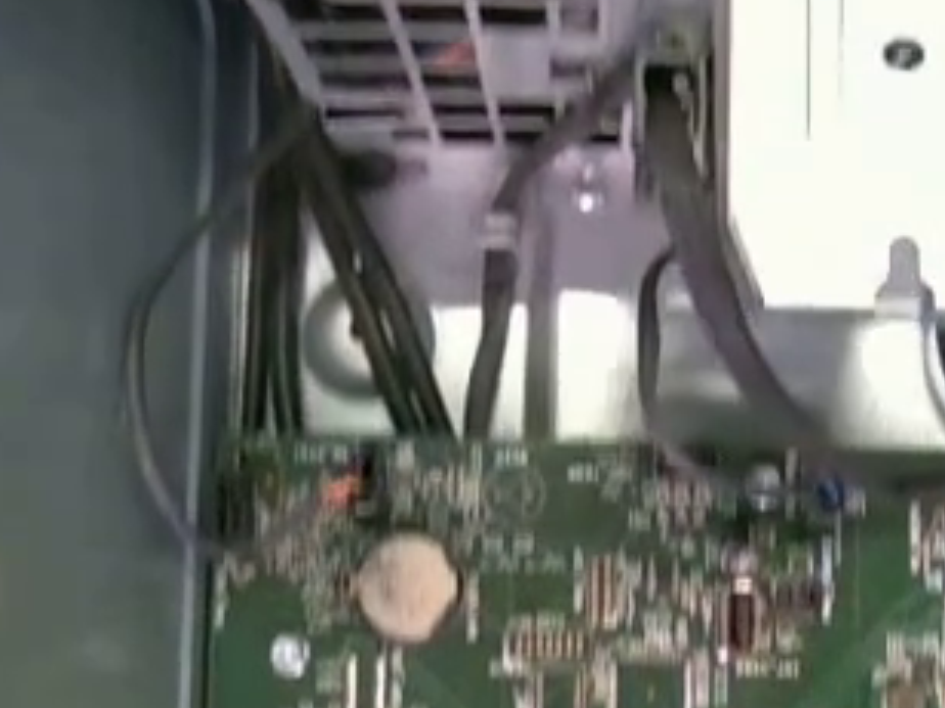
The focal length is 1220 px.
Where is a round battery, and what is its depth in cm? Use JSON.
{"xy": [406, 583], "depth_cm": 24.0}
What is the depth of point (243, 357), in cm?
26.2
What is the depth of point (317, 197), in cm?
25.6
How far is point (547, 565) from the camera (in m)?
0.247
